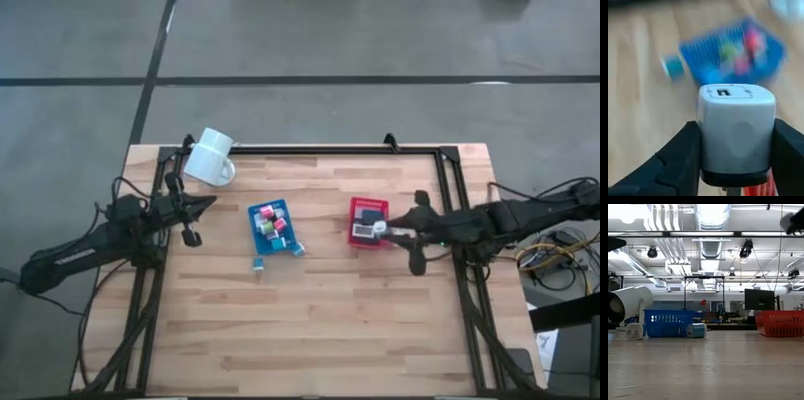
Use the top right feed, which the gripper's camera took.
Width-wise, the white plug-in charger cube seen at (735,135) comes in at 2.5 centimetres.
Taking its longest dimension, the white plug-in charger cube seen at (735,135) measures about 4.1 centimetres.
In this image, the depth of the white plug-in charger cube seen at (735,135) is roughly 9.4 centimetres.
